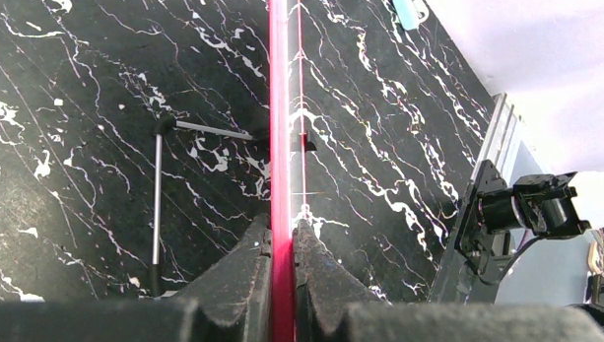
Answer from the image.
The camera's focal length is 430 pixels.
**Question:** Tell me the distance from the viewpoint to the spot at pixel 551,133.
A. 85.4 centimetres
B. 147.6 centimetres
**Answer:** A

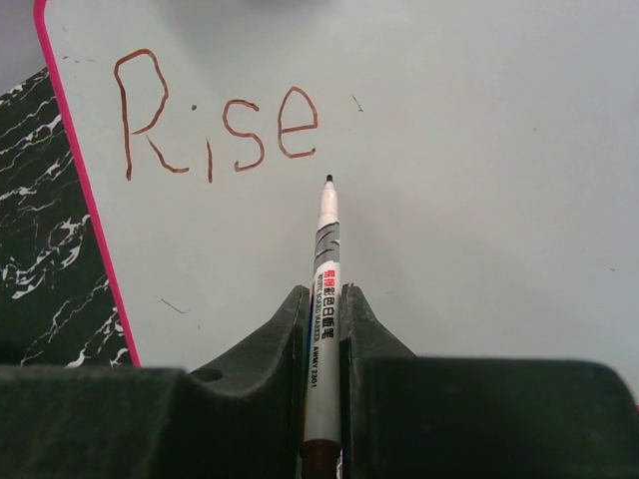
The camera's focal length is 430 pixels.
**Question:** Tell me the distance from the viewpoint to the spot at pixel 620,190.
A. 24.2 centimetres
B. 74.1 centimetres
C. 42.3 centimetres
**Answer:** A

